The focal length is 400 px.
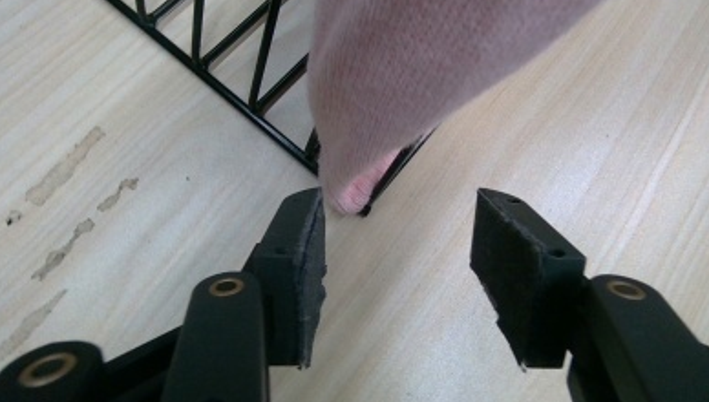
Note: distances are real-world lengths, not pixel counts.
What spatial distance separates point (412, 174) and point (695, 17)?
0.587 ft

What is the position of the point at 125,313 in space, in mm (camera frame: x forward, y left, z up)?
(156, 89, -44)

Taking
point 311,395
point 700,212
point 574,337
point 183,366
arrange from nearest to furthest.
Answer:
point 183,366 → point 574,337 → point 311,395 → point 700,212

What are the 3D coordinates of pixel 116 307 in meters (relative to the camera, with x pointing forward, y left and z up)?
(0.156, 0.092, -0.041)

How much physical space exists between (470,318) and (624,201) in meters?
0.09

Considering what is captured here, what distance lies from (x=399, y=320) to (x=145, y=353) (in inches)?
4.51

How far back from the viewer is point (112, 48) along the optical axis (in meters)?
0.18

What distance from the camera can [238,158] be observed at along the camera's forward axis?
171 mm

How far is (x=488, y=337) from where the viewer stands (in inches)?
6.44

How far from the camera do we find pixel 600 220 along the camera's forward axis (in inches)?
6.96

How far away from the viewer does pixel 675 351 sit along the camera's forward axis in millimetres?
53

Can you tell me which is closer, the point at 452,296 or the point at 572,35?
the point at 452,296

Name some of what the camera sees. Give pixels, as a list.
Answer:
- pink cloth (435, 59)

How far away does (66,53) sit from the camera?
17.6 cm

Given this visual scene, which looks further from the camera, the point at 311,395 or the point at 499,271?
the point at 311,395

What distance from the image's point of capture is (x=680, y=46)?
0.20 m

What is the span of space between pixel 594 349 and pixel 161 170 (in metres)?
0.16

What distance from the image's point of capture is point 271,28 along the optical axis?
0.14 m
